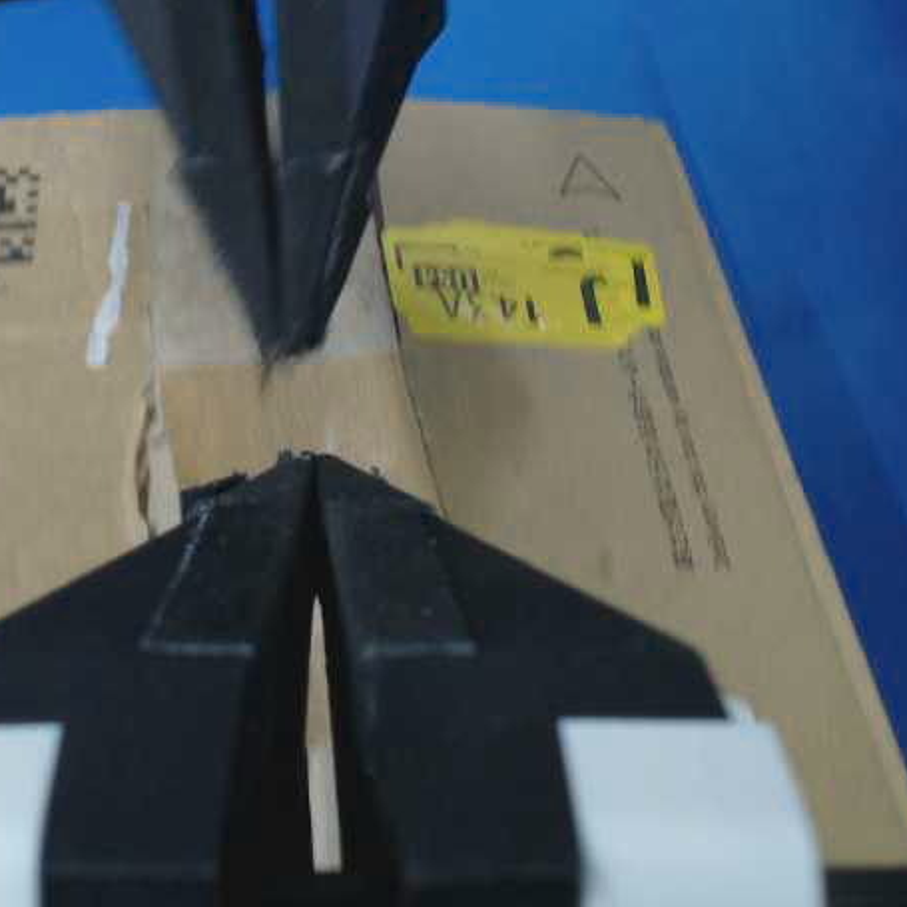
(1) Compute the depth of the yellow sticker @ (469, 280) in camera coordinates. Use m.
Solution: about 0.277 m
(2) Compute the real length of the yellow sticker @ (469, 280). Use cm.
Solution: about 6.0 cm
